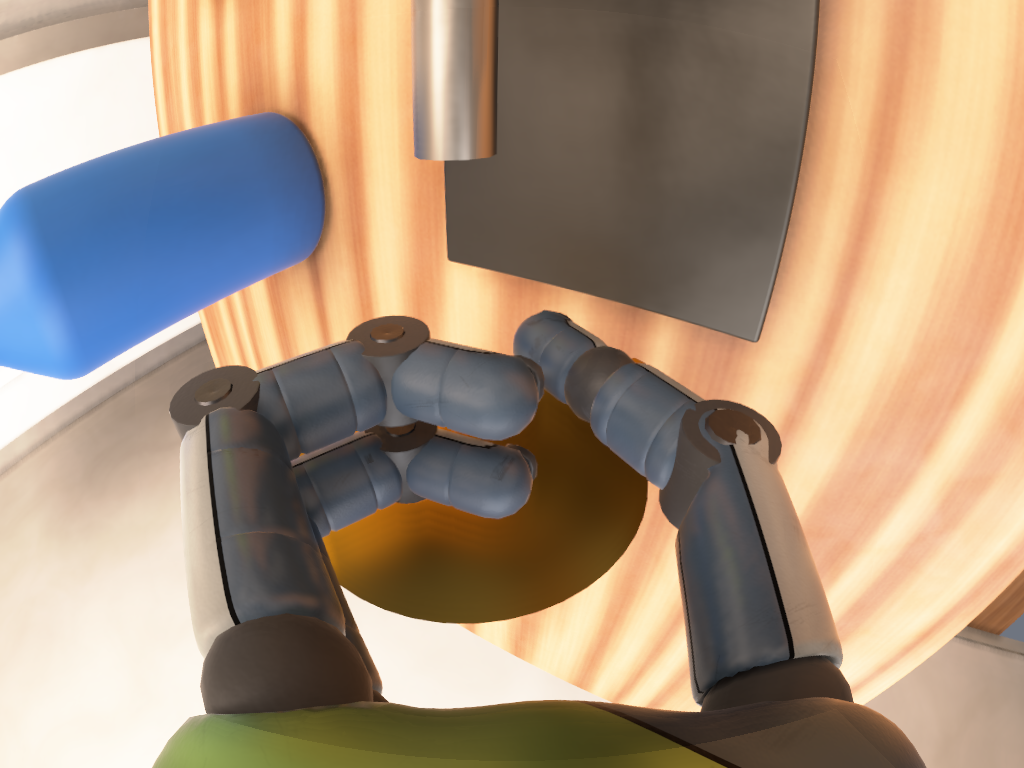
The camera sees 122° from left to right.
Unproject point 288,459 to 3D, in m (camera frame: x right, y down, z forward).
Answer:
(-0.035, 0.012, 0.069)

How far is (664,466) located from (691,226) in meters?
0.09

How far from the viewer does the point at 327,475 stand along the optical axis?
89 mm

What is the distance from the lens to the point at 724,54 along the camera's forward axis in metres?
0.11

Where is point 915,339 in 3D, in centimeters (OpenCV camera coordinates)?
(14.7, -1.6, 13.2)

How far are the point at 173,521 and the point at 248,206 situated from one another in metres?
1.62

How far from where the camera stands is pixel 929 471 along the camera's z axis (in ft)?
0.48

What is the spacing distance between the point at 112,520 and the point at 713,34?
6.574 ft

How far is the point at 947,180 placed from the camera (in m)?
0.10

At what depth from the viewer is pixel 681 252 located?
14.6 centimetres

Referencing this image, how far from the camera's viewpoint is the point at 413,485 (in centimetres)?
9.8

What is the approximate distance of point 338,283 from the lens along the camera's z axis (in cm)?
28.5

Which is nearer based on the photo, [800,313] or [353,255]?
[800,313]

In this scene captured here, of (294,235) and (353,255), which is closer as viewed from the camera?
(294,235)

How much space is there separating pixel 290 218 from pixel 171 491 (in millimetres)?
1713

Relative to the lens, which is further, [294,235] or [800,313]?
[294,235]

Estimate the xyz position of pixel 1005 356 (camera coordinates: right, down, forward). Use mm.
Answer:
(183, -10, 110)

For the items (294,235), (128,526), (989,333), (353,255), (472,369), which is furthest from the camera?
(128,526)

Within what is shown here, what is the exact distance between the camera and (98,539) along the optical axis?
1194mm

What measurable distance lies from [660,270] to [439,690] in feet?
3.77

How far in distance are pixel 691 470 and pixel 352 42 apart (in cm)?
24.4

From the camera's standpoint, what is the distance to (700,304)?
0.15 meters

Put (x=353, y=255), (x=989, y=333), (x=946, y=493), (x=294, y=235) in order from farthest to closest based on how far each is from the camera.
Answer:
(x=353, y=255) → (x=294, y=235) → (x=946, y=493) → (x=989, y=333)
